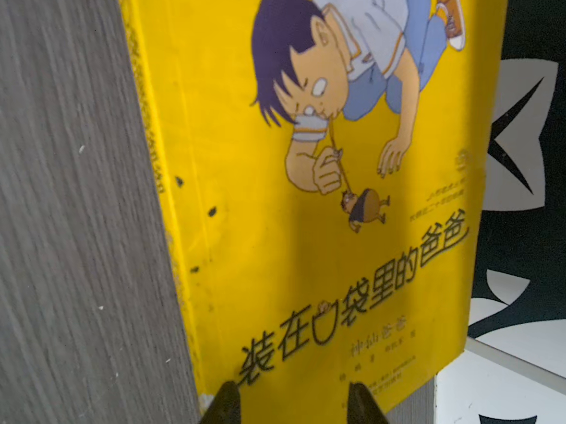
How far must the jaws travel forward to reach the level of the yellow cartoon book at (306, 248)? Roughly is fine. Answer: The yellow cartoon book at (306, 248): 3 cm.
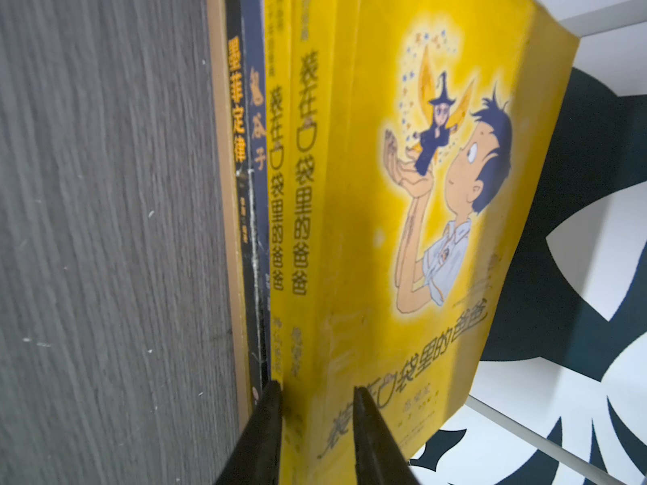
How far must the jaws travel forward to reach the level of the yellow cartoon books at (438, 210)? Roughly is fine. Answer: The yellow cartoon books at (438, 210): 4 cm.
